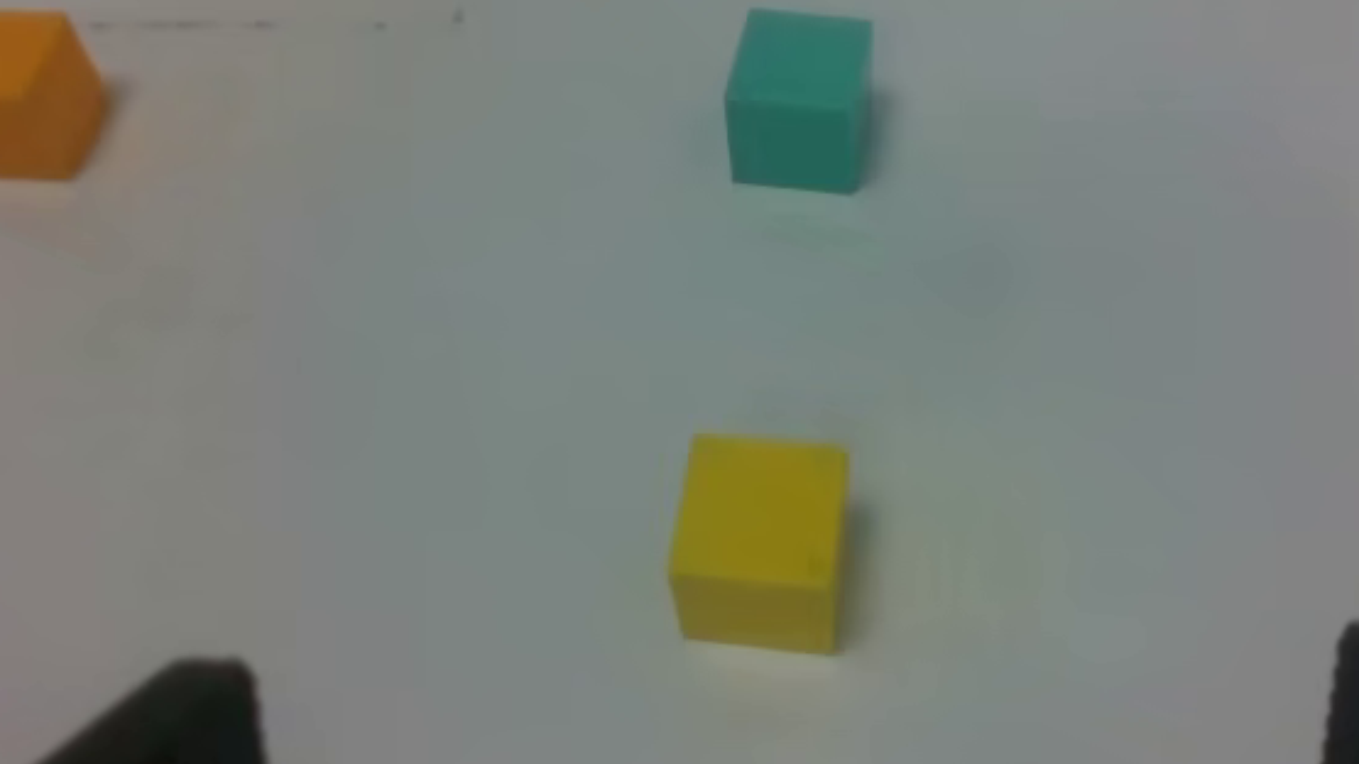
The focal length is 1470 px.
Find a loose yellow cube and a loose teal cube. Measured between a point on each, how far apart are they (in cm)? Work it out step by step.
Loose yellow cube: at (757, 537), depth ≈ 32.0 cm
Loose teal cube: at (799, 99), depth ≈ 40.6 cm
Offset across the image ≈ 11.0 cm
Depth offset = 40.6 − 32.0 = 8.6 cm
Total distance = √(offset across the image² + depth offset²) = √(11.0² + 8.6²) = 14.0 cm
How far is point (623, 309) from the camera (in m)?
0.409
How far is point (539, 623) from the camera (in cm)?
35.1
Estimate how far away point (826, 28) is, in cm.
42.2
